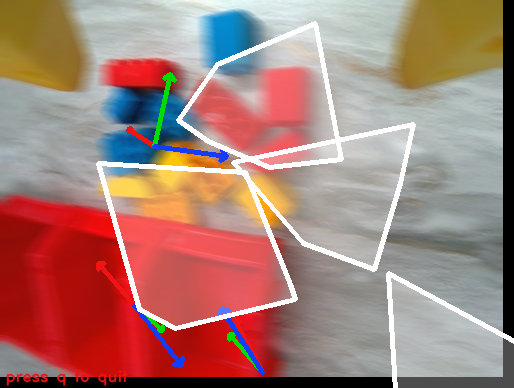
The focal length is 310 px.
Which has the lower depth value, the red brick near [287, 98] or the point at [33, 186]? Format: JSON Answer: {"answer": "red brick near [287, 98]"}
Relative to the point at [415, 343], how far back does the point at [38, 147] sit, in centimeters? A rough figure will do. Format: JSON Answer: {"answer_cm": 14}
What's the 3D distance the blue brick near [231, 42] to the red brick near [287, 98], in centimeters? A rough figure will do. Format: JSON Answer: {"answer_cm": 6}
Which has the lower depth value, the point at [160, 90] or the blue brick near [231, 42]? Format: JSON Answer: {"answer": "blue brick near [231, 42]"}
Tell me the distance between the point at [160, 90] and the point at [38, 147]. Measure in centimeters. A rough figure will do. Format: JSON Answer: {"answer_cm": 23}
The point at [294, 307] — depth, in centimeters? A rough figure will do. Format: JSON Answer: {"answer_cm": 30}
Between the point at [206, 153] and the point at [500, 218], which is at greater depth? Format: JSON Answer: {"answer": "point at [206, 153]"}
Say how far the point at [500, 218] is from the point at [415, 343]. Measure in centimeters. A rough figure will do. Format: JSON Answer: {"answer_cm": 12}
